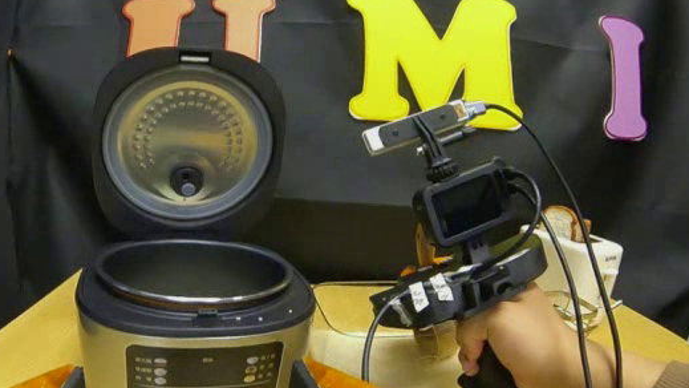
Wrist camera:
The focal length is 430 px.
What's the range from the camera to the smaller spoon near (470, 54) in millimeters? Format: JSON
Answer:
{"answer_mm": null}
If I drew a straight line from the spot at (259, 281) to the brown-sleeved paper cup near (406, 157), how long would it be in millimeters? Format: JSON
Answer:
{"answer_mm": null}
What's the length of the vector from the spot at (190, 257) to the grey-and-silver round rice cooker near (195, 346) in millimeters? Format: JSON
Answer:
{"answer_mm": 184}
